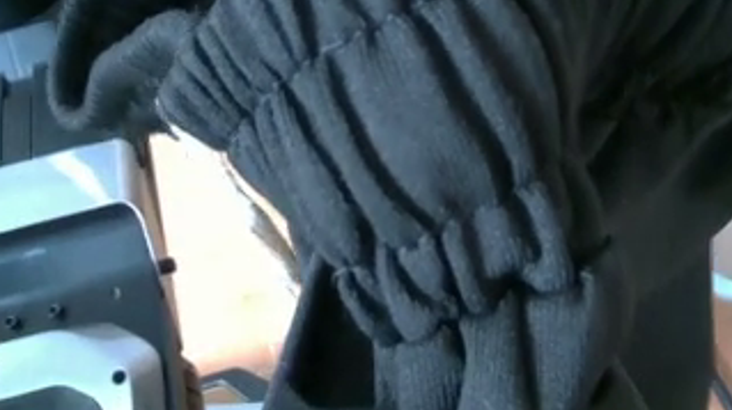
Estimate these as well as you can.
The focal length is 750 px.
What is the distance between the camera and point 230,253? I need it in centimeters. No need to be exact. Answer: 144 centimeters
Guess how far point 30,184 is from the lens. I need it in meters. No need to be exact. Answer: 0.45 meters
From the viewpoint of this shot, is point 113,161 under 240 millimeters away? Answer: No
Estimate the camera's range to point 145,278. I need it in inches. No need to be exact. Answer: 17 inches
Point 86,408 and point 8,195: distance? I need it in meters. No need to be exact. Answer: 0.14 meters
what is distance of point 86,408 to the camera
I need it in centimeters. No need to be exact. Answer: 39 centimeters
